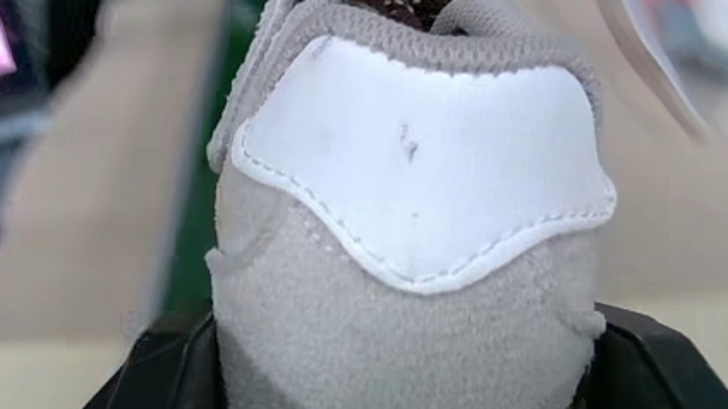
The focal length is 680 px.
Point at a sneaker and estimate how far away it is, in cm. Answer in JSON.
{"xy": [409, 250], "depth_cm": 7.6}
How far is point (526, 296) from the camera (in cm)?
7.6
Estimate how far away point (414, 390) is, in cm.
7.7
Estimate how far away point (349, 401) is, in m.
0.08
